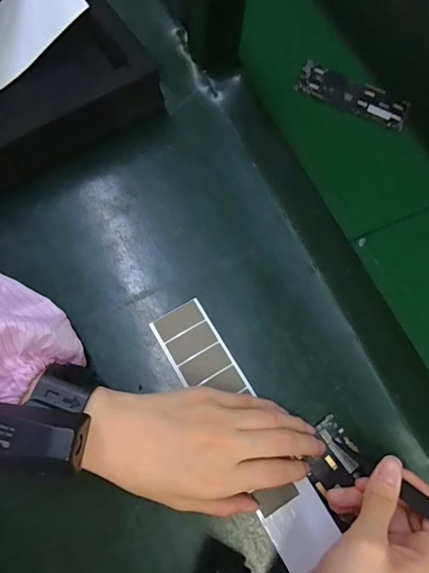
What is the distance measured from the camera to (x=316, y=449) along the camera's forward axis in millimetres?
289

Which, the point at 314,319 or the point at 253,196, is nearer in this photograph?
the point at 314,319

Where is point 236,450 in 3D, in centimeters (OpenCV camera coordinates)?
(1.4, 10.8, 26.0)

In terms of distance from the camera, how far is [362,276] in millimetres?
355

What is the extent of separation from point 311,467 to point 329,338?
0.102 meters

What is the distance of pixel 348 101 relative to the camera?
1.373 ft

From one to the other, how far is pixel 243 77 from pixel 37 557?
17.91 inches

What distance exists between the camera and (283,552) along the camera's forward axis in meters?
0.284

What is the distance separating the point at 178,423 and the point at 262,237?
0.587ft

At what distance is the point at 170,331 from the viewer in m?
0.333

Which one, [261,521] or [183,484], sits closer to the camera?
[183,484]

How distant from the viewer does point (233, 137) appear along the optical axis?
0.394m

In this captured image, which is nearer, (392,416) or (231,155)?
(392,416)

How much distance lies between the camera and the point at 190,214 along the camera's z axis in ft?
1.213

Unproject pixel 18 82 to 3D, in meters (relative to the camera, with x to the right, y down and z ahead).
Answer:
(-0.195, -0.203, 0.392)

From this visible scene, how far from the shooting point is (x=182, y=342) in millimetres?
330

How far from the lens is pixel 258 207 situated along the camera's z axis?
0.369 metres

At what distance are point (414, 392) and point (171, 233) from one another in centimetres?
24.8

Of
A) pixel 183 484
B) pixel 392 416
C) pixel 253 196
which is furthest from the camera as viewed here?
pixel 253 196

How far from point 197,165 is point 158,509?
0.988 feet

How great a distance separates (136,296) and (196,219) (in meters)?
0.091

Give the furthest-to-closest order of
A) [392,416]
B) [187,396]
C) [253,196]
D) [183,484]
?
[253,196], [392,416], [187,396], [183,484]

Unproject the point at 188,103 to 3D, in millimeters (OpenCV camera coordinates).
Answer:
(-27, -189, 405)
